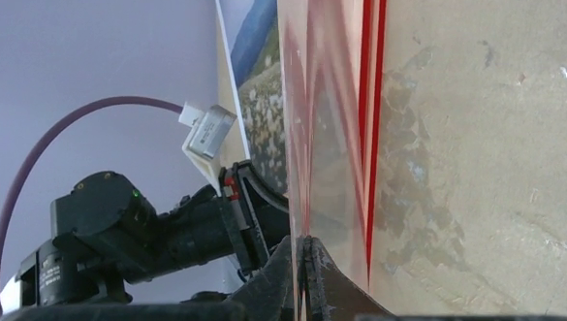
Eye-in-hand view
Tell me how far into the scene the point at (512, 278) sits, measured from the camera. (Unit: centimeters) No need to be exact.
26
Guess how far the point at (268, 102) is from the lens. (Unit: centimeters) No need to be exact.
59
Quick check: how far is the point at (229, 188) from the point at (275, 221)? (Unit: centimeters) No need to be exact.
5
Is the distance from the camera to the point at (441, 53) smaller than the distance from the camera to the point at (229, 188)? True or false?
True.
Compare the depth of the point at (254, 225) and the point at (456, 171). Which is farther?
point at (254, 225)
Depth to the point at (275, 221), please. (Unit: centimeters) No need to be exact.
38
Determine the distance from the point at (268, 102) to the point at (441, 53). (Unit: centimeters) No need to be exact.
32
